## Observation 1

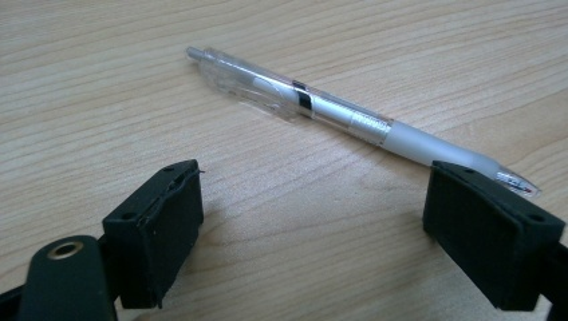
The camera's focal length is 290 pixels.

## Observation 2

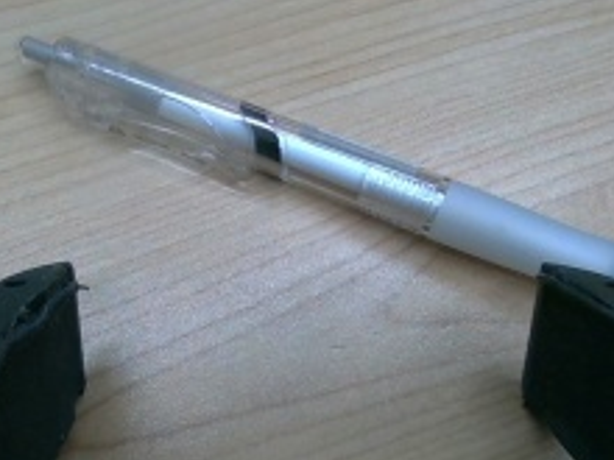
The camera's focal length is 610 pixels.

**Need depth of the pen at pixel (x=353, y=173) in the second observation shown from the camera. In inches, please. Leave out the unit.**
4.7

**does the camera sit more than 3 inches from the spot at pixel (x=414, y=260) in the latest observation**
yes

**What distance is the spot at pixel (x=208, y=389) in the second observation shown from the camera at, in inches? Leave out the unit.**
4.1

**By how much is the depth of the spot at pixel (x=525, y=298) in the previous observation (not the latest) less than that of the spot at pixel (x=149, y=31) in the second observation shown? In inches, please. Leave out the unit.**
3.3

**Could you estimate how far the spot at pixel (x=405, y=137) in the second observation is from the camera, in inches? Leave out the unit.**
5.4

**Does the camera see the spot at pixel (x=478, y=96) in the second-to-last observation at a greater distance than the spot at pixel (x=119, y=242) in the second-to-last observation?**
yes

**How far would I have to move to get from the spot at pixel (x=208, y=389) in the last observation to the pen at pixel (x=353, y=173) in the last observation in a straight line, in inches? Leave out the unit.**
1.9

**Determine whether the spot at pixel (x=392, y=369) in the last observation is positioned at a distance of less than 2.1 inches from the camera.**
no

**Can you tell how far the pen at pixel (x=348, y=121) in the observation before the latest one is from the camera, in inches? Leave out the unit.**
4.6

